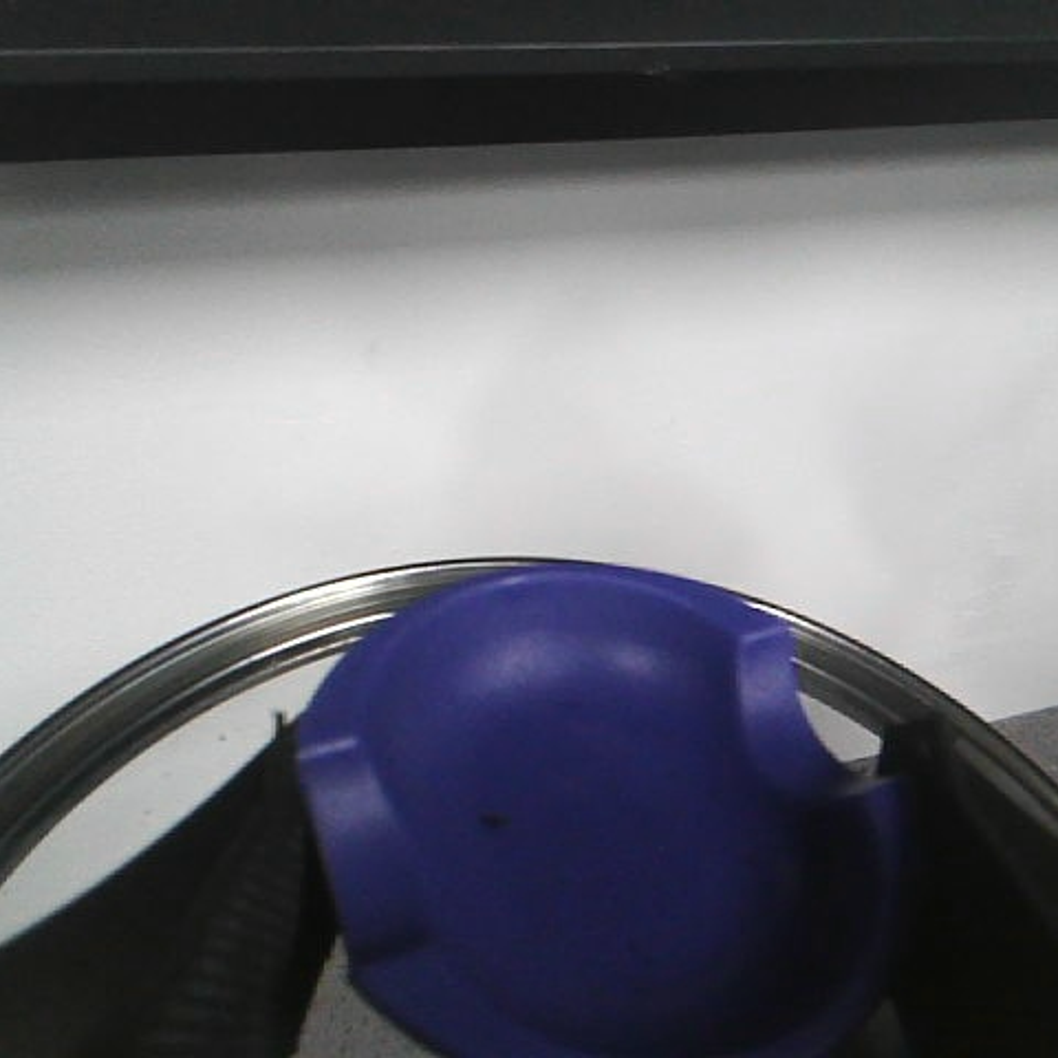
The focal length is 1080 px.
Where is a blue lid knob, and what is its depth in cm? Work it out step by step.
Location: (600, 847)
Opposite edges: (311, 811), (904, 811)
Apparent size = 904 − 311 = 593 px
Real size ≈ 5.4 cm
Depth = focal length × real size / apparent size = 1080 × 5.4 / 593 = 9.8 cm
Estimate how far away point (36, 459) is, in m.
0.308
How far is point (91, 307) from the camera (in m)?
0.295
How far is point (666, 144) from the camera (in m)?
0.336
